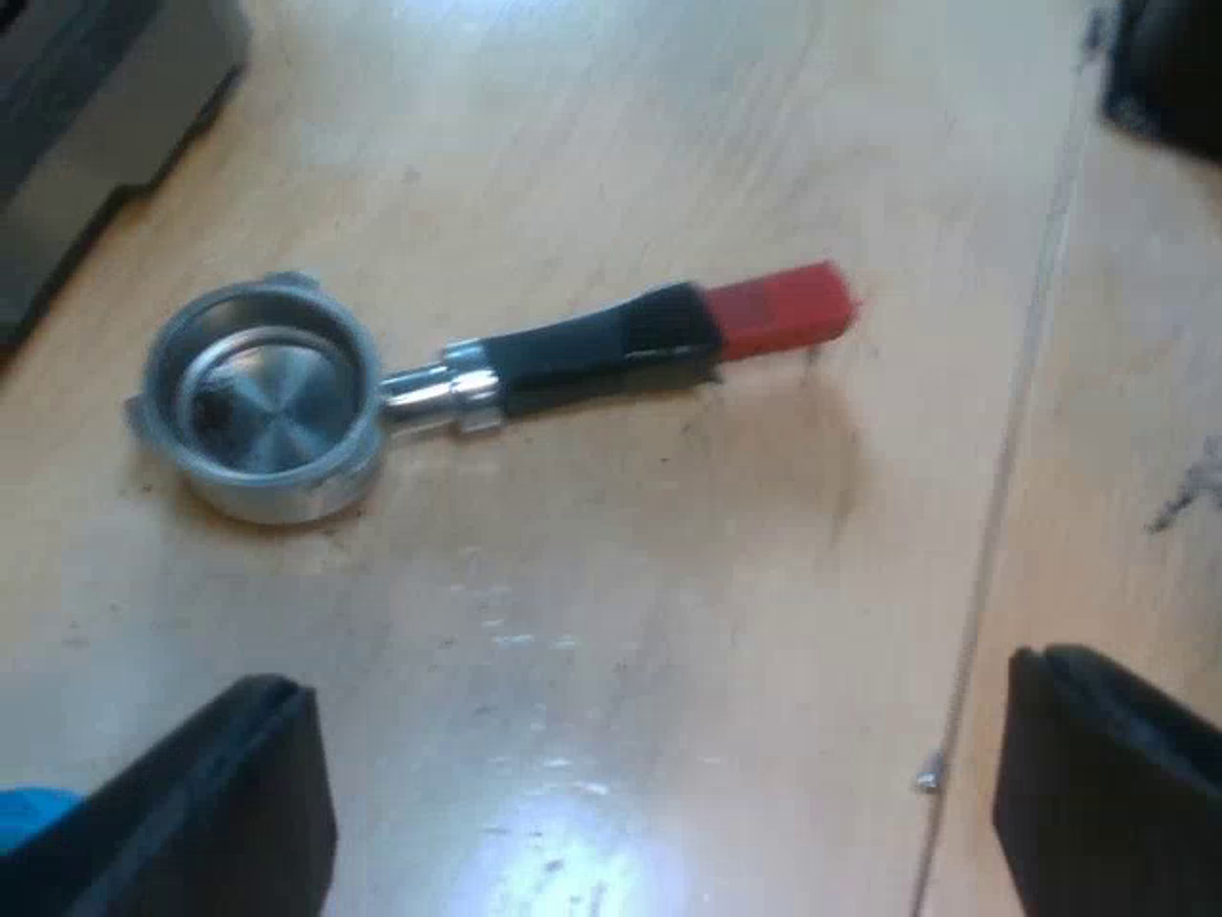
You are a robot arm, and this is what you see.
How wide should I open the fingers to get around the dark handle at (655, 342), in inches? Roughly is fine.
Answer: Roughly 1 inch.
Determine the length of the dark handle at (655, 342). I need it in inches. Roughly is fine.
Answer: Roughly 3 inches.
